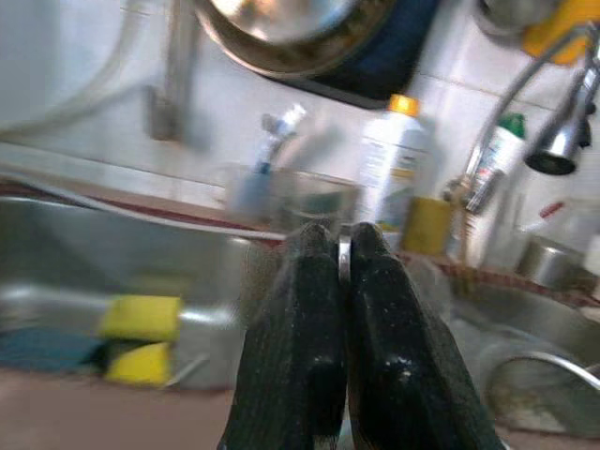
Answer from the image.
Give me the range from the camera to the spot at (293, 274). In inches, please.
2.9 inches
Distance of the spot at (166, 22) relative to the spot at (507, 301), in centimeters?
65.8 centimeters
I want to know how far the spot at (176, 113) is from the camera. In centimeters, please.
55.1 centimeters
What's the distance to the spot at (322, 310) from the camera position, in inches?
2.5 inches
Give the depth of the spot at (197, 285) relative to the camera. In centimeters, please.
53.6 centimeters
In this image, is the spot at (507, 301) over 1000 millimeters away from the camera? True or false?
false
